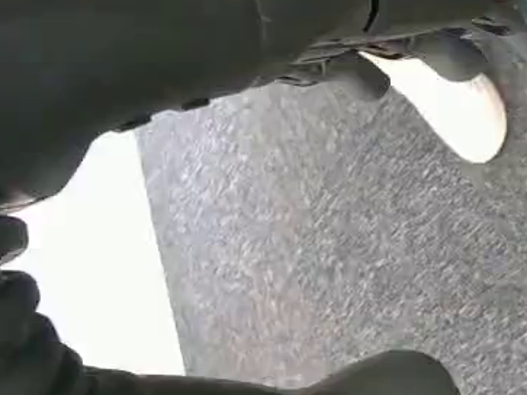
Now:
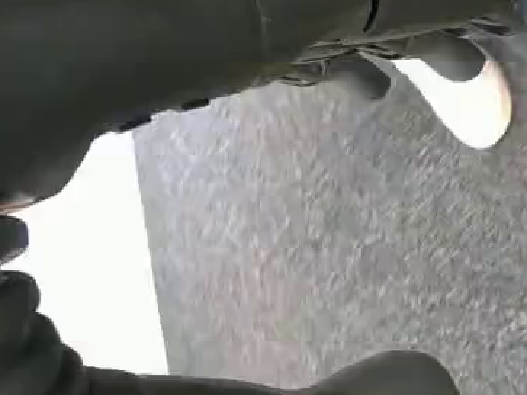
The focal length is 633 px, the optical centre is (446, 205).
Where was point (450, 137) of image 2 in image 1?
[451, 154]
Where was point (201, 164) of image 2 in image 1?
[212, 202]
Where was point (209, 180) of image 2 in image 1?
[222, 216]
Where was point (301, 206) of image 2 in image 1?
[312, 235]
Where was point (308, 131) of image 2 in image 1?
[313, 161]
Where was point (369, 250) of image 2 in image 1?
[381, 273]
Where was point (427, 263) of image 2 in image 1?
[438, 281]
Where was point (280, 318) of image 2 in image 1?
[300, 347]
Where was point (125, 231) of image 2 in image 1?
[144, 273]
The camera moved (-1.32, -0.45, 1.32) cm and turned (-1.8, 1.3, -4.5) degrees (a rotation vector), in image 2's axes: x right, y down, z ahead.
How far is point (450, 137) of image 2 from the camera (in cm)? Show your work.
Same point in image 1: (451, 154)
Lens distortion: small
With the camera's turn undone = (451, 154) rotated by (1.8, -1.3, 4.5) degrees = (441, 134)
Shift in x = 441 − 450 = -9 px, too small to triangulate
Estimated depth ≈ 90.2 cm
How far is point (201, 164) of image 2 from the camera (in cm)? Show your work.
Same point in image 1: (212, 202)
Lens distortion: small
With the camera's turn undone = (212, 202) rotated by (1.8, -1.3, 4.5) degrees = (197, 163)
Shift in x = 197 − 201 = -4 px, too small to triangulate
Estimated depth ≈ 142.9 cm
